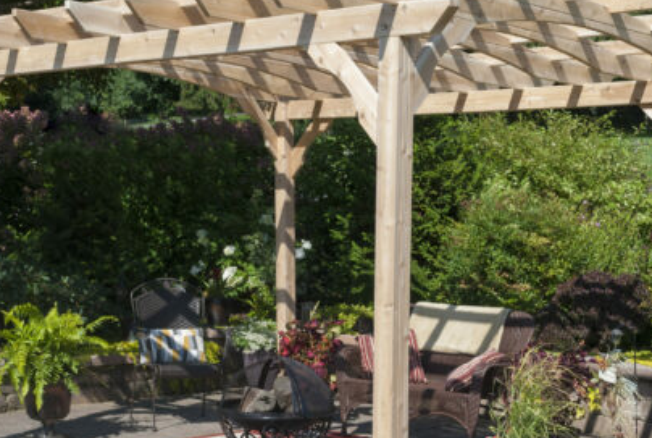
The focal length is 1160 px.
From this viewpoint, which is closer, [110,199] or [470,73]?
[470,73]

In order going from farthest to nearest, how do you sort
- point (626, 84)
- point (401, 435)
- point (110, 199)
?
point (110, 199), point (626, 84), point (401, 435)

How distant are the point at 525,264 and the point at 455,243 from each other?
2.67 ft

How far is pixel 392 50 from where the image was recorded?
17.7 feet

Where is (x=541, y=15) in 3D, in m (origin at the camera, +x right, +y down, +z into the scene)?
(1.14, -1.08, 6.14)

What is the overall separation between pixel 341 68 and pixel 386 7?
0.41 meters

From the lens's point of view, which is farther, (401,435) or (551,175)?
(551,175)

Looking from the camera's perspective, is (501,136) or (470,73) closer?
(470,73)

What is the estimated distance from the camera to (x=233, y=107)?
19629 millimetres

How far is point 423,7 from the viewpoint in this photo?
17.3 ft

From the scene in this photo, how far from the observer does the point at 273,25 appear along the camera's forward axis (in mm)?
5992

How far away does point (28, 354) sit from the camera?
8214 millimetres

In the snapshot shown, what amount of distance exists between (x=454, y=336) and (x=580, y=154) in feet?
14.4

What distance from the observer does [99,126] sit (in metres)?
13.7

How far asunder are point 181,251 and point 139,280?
1.97 ft

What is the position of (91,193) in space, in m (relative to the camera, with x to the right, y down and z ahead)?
(-2.45, -0.27, 12.21)

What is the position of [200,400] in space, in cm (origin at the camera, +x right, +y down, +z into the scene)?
(-114, 165, 1054)

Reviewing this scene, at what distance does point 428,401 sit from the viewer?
7597 millimetres

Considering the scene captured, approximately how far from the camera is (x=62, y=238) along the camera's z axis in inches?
474

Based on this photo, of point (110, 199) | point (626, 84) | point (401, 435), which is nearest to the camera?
point (401, 435)

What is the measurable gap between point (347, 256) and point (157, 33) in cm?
562

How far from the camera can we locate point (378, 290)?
5381mm

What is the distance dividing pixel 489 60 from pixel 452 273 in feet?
8.51
